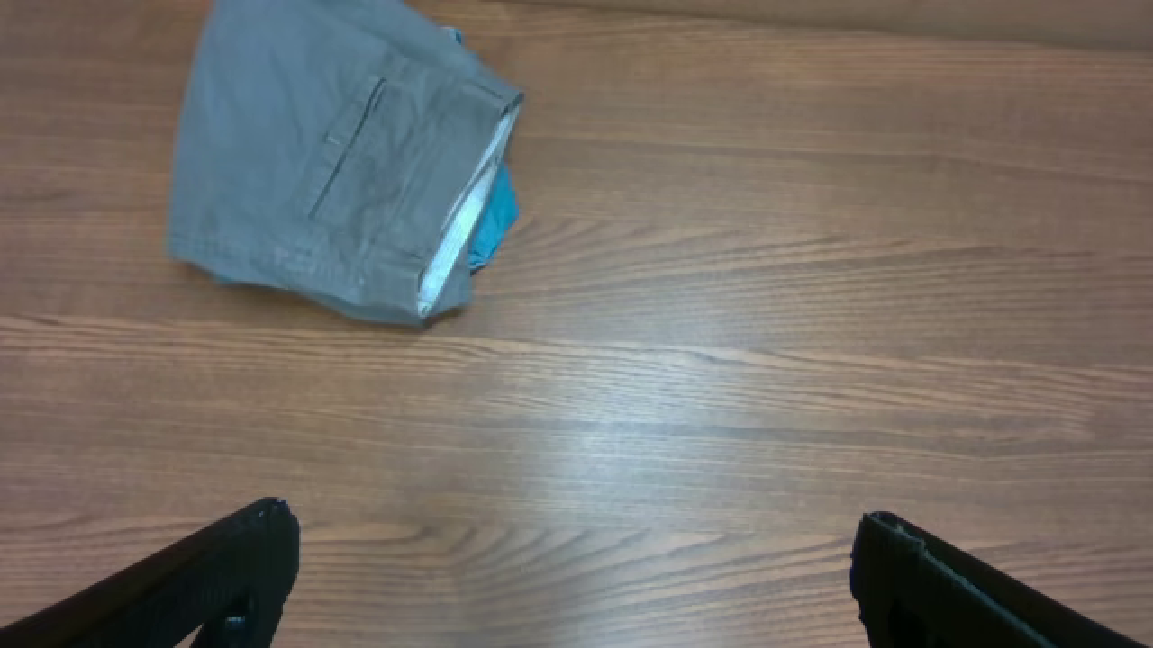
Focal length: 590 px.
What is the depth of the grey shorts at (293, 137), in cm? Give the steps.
True span ≈ 24.6 cm
Opposite edges: (183, 108), (488, 188)
Span in pixels = √((488 - 183)² + (188 - 108)²) = 315 px
Distance from the camera = focal length × true span / span in pixels = 590 × 24.6 / 315 = 46.1 cm
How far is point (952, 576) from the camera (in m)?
0.072
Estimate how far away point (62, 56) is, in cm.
57.7
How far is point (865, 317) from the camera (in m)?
0.559
